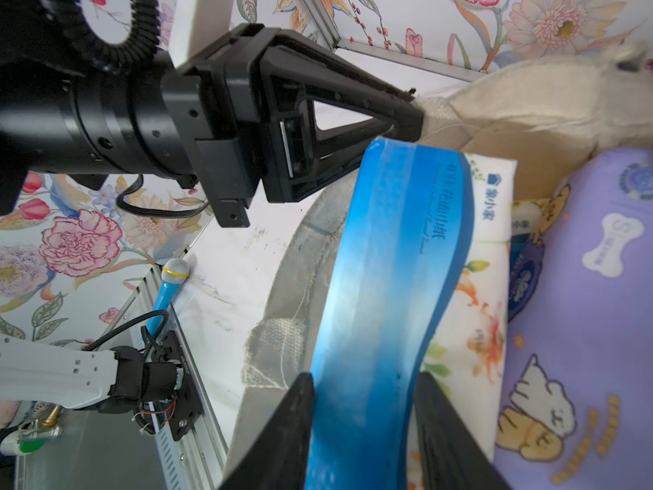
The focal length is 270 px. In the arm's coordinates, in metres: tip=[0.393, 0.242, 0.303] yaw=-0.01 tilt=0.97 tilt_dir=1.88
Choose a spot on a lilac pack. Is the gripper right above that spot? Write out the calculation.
Lilac pack: pixel (631, 404)
Spot straight below the gripper: (364, 391)
Gap right in the picture: about 0.080 m
Gap up in the picture: about -0.003 m
Picture right, in the arm's axes = (cos(yaw), sin(yaw)) = (cos(-0.01), sin(-0.01)) = (1.000, -0.010)
Picture up, in the arm's axes = (-sin(yaw), cos(yaw)) = (0.010, 1.000)
Move = gap right * picture right + gap up * picture up = 0.080 * (1.000, -0.010) + (-0.003) * (0.010, 1.000) = (0.080, -0.004) m
Target = tip + move = (0.393, 0.242) + (0.080, -0.004) = (0.473, 0.238) m
Length of the move = sqrt(0.080^2 + (-0.004)^2) = 0.080 m
Lined up (within 0.02 m)? 0.080 >= 0.02, so no
